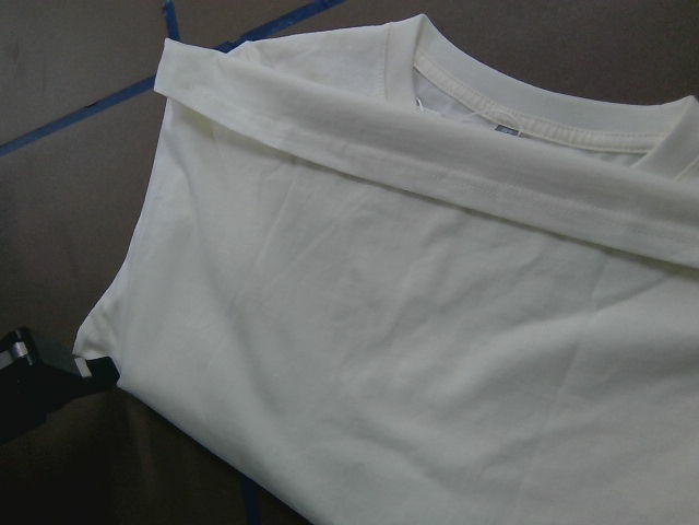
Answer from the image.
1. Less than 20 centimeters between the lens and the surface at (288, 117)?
no
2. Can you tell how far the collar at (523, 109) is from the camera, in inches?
11.9 inches
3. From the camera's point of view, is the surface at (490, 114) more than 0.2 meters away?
yes
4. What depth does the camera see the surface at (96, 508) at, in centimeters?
39.1 centimeters
